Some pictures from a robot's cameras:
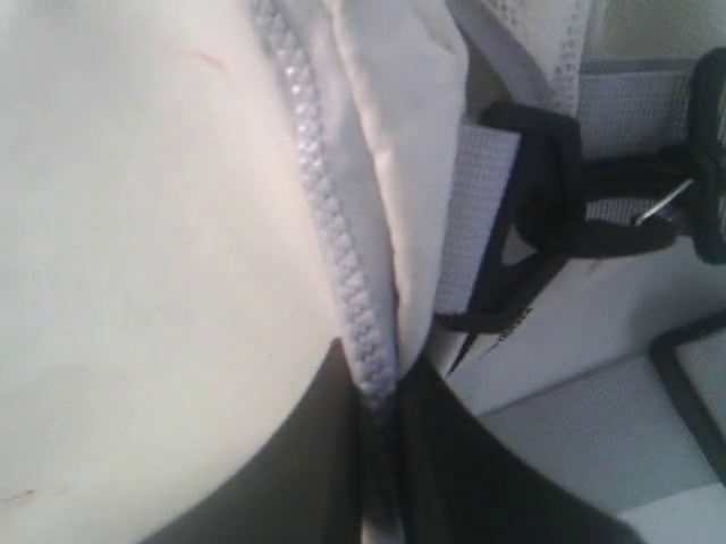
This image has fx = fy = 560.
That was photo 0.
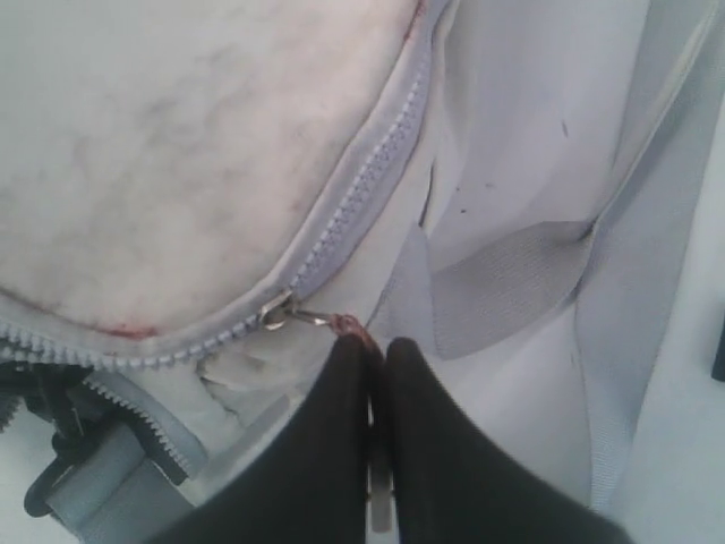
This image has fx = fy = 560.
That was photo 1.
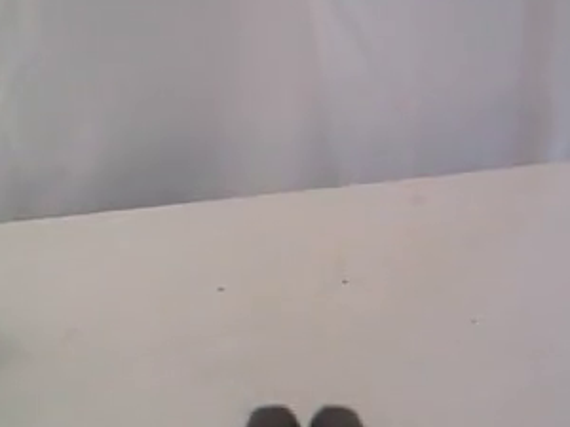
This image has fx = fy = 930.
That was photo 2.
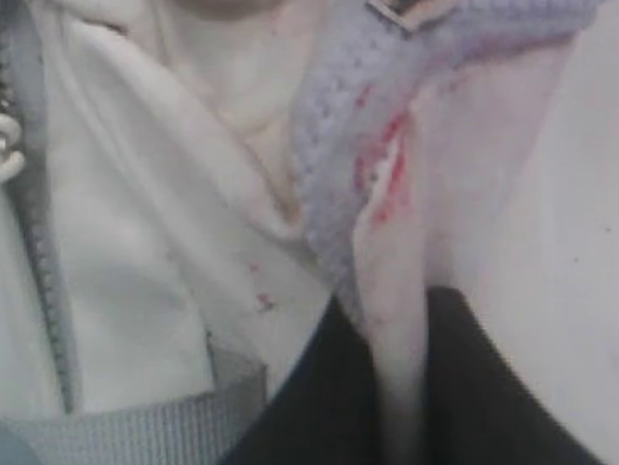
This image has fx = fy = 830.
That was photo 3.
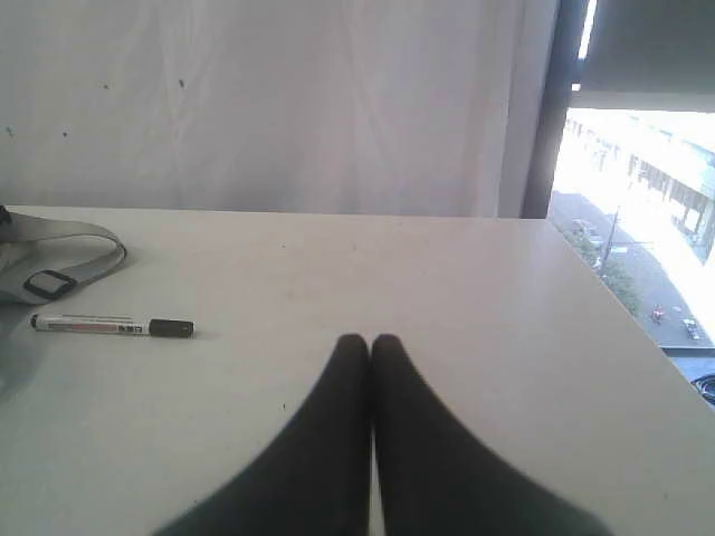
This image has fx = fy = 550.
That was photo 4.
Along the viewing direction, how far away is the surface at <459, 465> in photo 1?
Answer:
Roughly 72 mm.
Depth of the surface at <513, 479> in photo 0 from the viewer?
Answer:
68 mm from the camera.
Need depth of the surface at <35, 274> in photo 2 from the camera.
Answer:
Roughly 698 mm.
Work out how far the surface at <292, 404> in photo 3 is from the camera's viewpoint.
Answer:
Approximately 90 mm.
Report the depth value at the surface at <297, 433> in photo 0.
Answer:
It's 82 mm away.
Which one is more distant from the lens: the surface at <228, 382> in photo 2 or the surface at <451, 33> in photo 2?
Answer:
Farther: the surface at <451, 33> in photo 2
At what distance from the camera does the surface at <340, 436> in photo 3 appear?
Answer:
84 mm.
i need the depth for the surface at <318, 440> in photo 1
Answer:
80 mm, roughly.
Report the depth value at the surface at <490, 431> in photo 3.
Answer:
82 mm from the camera.
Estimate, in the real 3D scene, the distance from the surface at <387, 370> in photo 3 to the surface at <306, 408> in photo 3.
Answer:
Close to 13 mm.
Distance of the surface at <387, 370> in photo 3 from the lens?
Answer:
About 98 mm.
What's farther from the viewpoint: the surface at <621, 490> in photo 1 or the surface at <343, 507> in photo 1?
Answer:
It would be the surface at <621, 490> in photo 1.
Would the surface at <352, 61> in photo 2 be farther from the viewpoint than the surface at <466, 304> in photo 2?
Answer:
Yes.
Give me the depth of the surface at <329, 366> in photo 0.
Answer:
About 105 mm.
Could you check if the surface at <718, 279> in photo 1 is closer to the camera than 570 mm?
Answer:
Yes.
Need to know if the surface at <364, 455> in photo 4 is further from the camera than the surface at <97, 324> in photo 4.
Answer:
No.
